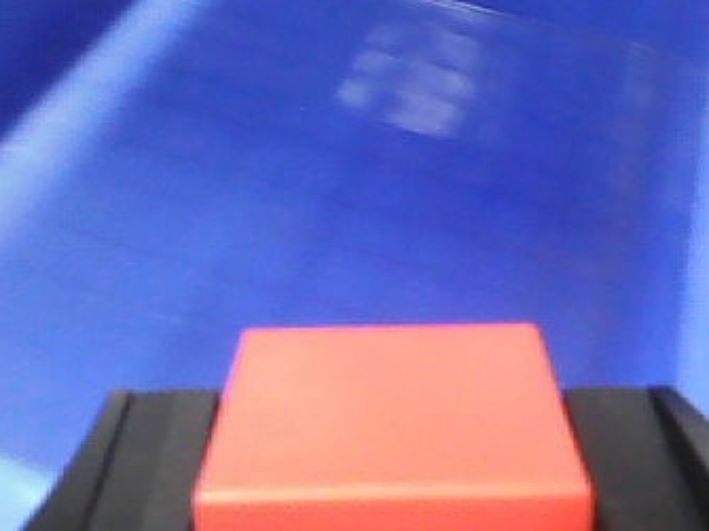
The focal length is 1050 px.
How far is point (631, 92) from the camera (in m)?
0.565
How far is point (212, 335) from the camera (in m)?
0.434
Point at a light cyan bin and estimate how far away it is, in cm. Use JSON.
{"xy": [142, 32], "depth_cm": 57.7}
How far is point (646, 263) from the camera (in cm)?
47.7
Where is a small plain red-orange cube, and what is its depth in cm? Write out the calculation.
Location: (396, 491)
Opposite edges: (195, 522), (591, 522)
Size in the image = 591 - 195 = 396 px
Actual size ~ 3.4 cm
Depth = focal length * actual size / size in the image = 1050 * 3.4 / 396 = 9.0 cm
